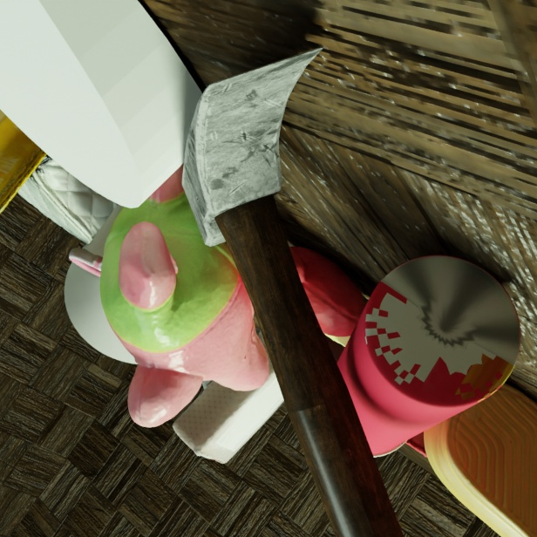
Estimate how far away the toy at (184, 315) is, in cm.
56.5
